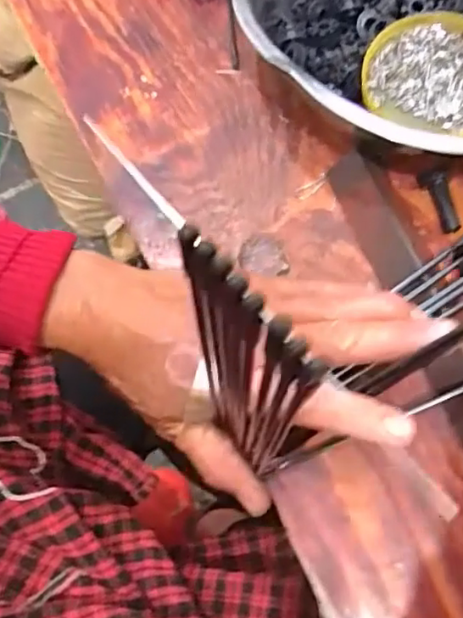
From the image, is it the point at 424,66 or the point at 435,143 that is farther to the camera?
the point at 424,66

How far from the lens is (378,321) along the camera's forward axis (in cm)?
27.8

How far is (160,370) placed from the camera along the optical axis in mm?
290

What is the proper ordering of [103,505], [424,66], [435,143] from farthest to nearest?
[103,505], [424,66], [435,143]

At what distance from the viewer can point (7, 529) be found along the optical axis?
433 mm

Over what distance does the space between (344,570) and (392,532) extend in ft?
0.09

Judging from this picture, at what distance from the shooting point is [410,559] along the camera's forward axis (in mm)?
283

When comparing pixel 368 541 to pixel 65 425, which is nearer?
pixel 368 541

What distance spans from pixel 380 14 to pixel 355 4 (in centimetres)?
1.7

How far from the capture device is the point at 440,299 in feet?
1.00

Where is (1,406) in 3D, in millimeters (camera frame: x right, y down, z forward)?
(-176, 74, 491)

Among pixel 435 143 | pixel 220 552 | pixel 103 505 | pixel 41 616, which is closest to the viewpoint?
pixel 435 143

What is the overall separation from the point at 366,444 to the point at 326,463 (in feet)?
0.07

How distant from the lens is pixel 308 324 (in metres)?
0.29

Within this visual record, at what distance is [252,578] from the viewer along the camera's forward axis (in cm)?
48.4

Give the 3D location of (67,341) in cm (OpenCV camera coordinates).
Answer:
(-7.8, 1.5, 30.2)

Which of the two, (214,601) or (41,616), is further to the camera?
(214,601)

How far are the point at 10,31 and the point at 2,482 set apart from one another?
0.67 meters

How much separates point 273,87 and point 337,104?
9.9 centimetres

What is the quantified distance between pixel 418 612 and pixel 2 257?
25.6cm

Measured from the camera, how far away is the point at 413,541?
0.28 m

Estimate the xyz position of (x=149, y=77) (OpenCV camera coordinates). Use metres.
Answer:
(-0.052, -0.152, 0.391)

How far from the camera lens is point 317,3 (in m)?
0.37
